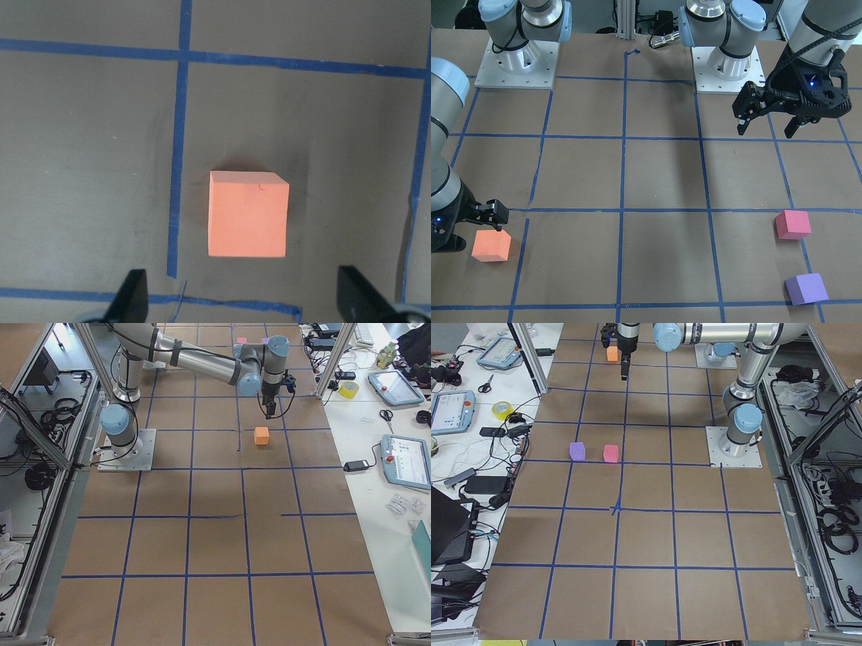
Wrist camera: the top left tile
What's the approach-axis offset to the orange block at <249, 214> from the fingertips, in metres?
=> 0.088 m.
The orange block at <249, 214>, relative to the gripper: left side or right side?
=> Right.
